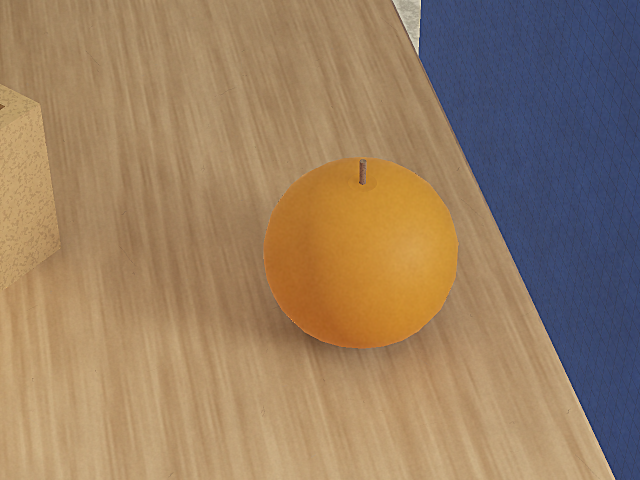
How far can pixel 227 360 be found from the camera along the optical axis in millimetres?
591

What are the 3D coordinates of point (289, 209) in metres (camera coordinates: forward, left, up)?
(0.568, 0.011, 0.011)

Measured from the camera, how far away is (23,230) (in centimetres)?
61.6

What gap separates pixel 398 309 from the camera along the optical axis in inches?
21.99

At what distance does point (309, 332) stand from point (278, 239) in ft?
0.128

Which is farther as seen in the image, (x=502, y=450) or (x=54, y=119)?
(x=54, y=119)

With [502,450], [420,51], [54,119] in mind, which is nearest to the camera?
[502,450]

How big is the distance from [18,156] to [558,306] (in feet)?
2.759

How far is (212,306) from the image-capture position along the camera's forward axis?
0.614m

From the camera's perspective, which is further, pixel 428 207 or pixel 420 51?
pixel 420 51

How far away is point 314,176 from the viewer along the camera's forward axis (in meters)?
0.574

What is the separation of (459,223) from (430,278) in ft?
0.322

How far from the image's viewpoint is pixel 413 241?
0.555 m

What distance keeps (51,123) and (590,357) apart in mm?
702

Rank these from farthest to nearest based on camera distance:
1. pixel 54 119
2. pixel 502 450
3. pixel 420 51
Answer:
pixel 420 51 → pixel 54 119 → pixel 502 450

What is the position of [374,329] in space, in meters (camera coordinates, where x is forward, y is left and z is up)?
(0.563, -0.020, -0.033)

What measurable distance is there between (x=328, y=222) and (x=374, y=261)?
0.074 feet

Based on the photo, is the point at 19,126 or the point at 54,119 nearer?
the point at 19,126

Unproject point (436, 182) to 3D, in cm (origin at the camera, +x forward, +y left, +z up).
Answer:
(67.6, -5.2, 2.6)

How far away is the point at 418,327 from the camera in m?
0.575

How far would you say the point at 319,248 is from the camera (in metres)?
0.553

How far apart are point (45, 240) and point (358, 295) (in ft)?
0.499

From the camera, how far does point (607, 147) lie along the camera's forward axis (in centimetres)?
118.4
